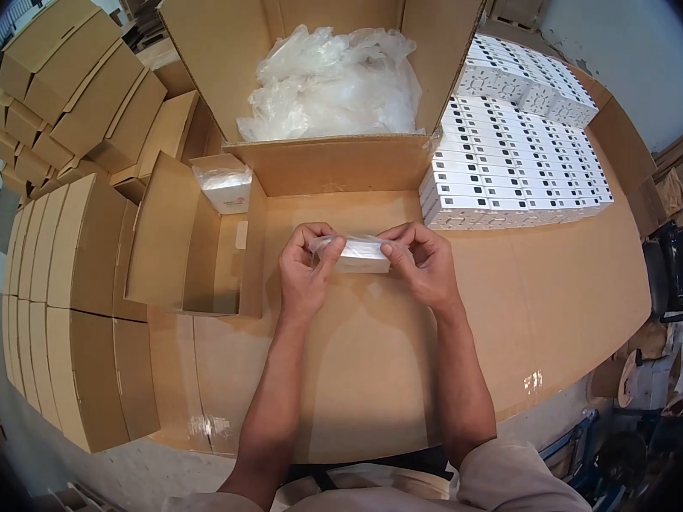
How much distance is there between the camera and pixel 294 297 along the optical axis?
313mm

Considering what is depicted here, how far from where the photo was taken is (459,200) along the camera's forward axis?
1.175 feet

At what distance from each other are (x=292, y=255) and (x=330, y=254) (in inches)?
1.85

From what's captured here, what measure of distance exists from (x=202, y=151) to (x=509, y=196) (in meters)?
0.592

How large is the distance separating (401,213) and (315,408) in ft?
1.153

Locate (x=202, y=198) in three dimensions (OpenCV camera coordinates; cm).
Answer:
(-21.2, -8.5, 35.4)

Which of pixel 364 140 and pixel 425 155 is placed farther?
pixel 425 155

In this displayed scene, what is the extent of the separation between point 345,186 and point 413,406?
377mm

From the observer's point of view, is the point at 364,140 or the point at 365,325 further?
the point at 365,325

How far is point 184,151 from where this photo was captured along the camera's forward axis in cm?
38.7

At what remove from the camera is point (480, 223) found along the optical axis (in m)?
0.406

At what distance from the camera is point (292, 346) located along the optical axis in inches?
12.54

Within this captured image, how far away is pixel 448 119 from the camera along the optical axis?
1.325ft

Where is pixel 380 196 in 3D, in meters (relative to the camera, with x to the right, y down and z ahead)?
(0.070, -0.105, 0.453)

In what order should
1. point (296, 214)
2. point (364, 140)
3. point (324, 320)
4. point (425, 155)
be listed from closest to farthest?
point (364, 140) < point (425, 155) < point (324, 320) < point (296, 214)

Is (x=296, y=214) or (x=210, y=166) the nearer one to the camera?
(x=210, y=166)

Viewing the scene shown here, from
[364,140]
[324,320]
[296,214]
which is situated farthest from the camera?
[296,214]

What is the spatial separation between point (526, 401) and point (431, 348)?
246 millimetres

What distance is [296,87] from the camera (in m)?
0.352

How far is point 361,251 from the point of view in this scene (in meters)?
0.328

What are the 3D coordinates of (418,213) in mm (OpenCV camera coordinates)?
(134, -72, 441)

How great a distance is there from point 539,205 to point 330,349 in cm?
43.3

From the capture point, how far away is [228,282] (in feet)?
1.340
